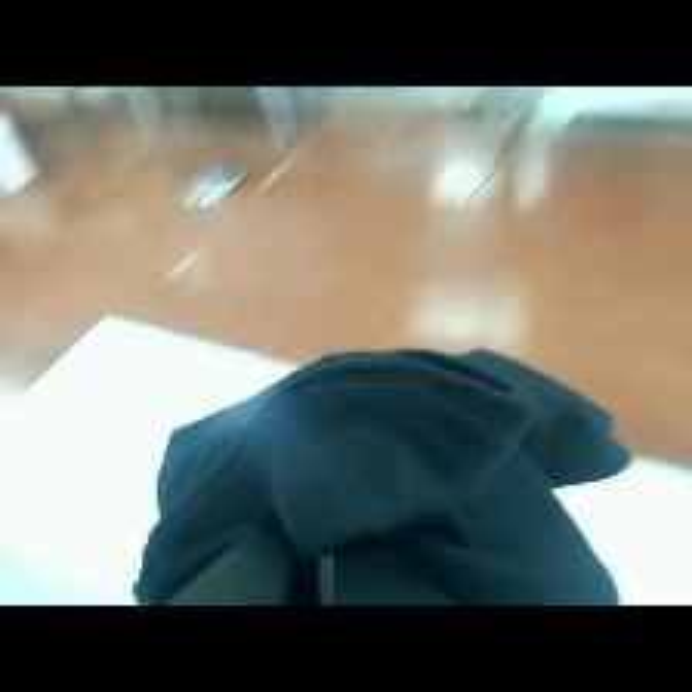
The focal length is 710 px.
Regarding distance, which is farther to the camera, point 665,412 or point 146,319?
point 146,319

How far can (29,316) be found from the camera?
113.7cm

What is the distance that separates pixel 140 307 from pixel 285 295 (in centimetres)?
23.3

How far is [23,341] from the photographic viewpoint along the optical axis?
1095 mm

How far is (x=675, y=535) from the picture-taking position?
64.4 centimetres

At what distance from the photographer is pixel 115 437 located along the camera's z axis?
89.8 centimetres

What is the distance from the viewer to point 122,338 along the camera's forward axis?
1.03m

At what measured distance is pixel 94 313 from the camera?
1.11m

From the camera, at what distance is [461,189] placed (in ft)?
3.63

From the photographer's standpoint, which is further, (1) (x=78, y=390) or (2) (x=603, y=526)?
(1) (x=78, y=390)

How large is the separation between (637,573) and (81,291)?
89.7 cm

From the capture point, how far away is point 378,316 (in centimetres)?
95.4

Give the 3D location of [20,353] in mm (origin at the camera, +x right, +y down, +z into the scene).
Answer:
(-425, -47, 1074)

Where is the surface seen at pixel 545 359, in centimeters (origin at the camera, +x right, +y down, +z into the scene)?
(28.9, -2.9, 83.5)

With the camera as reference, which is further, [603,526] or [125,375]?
[125,375]

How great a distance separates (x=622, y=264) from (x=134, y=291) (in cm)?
70.9

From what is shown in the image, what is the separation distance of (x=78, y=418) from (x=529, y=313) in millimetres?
600

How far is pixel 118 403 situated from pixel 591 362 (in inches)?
23.26

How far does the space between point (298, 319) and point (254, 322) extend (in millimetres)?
64

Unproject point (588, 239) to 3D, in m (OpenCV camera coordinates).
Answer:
(0.391, -0.197, 0.962)

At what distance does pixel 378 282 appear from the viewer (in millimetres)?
1004
